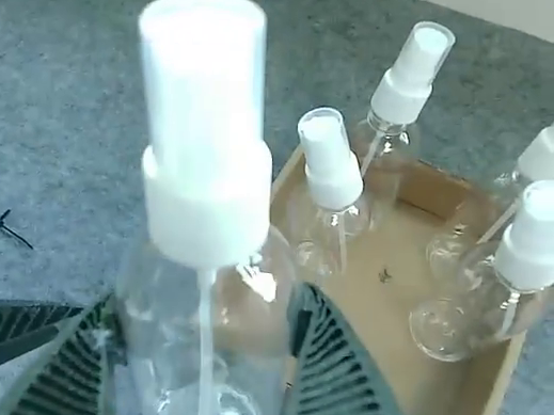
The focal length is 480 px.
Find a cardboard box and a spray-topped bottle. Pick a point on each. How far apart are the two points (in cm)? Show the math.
Cardboard box: at (450, 400), depth ≈ 26.8 cm
Spray-topped bottle: at (384, 139), depth ≈ 24.4 cm
Gap across the image ≈ 14.8 cm
Depth gap = 26.8 - 24.4 = 2.4 cm
Total distance = sqrt(gap across the image^2 + depth gap^2) = sqrt(14.8^2 + 2.4^2) = 15.0 cm
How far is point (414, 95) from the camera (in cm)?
21.5
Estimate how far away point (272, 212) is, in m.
0.306
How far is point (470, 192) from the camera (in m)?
0.288
